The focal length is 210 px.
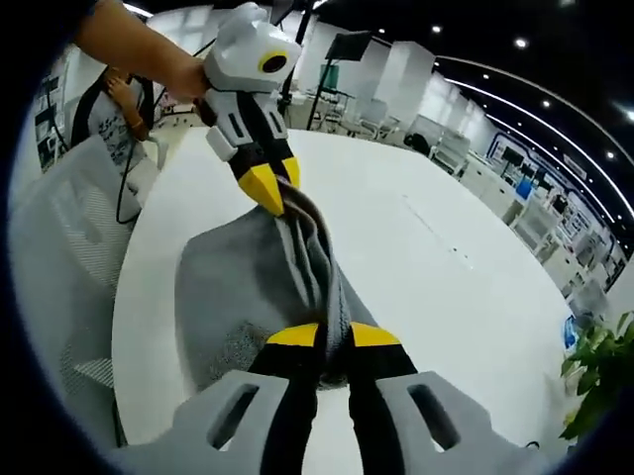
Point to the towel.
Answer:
(243, 287)

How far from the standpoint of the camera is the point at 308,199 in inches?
7.00

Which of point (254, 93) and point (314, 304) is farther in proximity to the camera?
point (254, 93)

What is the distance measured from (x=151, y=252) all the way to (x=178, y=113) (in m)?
4.783

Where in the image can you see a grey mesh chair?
[69, 267]

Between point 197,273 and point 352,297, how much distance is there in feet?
0.592

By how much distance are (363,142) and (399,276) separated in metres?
0.731

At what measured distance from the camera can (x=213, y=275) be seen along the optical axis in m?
0.201

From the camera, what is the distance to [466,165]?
2298 mm

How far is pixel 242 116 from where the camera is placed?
0.537 ft

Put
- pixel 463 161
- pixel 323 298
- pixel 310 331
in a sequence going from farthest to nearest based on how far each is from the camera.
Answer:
1. pixel 463 161
2. pixel 323 298
3. pixel 310 331

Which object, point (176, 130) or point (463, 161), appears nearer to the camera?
point (463, 161)

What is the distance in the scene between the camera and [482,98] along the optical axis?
4047 millimetres

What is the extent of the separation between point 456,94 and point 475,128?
146.6 centimetres

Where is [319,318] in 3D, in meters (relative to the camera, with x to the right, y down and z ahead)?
(-0.005, 0.055, 0.128)

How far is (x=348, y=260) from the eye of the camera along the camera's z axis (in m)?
0.297

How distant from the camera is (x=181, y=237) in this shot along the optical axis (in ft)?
0.802

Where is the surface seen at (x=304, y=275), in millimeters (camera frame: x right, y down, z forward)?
(-16, 30, 146)

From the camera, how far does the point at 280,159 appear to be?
0.191 m
